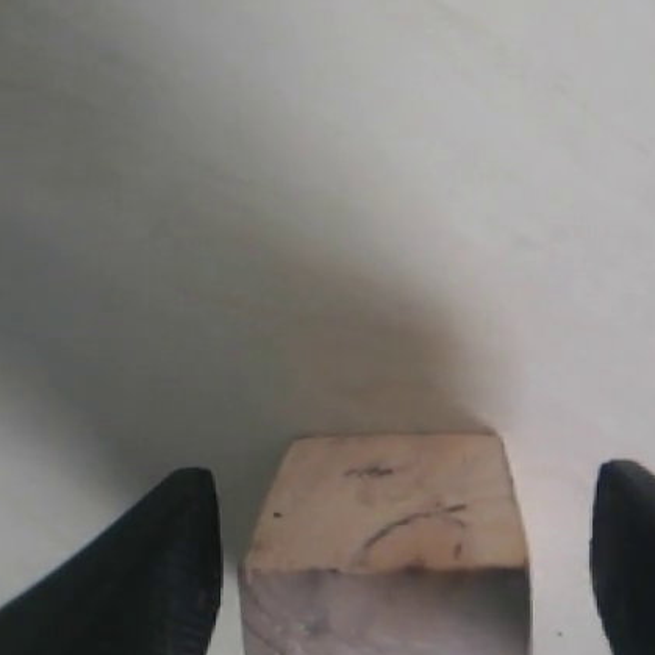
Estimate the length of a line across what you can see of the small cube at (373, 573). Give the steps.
True size: about 3.8 cm
Edges: (241, 573), (527, 573)
Size in the image = 527 - 241 = 286 px
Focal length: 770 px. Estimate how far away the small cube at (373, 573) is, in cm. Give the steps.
Distance = focal length * true size / size in the image = 770 * 3.8 / 286 = 10.2 cm
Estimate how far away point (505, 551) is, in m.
0.105
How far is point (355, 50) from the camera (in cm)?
12.4
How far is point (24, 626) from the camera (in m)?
0.075
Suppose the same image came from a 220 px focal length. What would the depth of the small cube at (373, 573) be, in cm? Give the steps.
Distance = focal length * true size / size in the image = 220 * 3.8 / 286 = 2.9 cm
